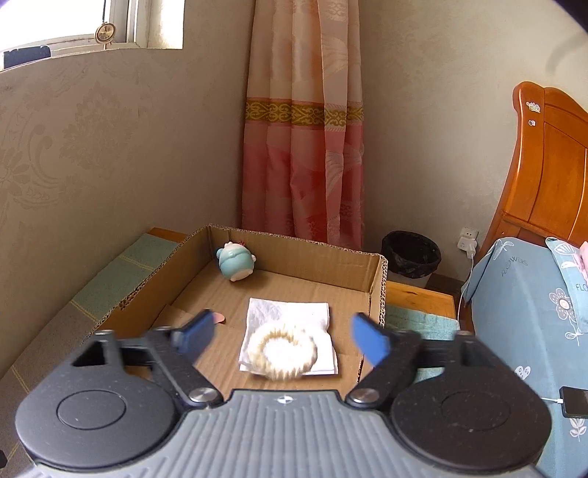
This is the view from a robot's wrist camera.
> i need the depth for the spot at <101, 173>
Report lengths in inches.
14.2
> I'd like to know which is nearer the camera: the spot at <395, 208> or the spot at <166, 32>.
spot at <166, 32>
> Which is at a greater distance from the camera, the spot at <453, 79> or the spot at <164, 128>?
spot at <453, 79>
> Give me the depth of the spot at <247, 34>. Report lengths in inches.
23.1
> distance from camera to the spot at <349, 110>? Report lengths in inches.
28.7
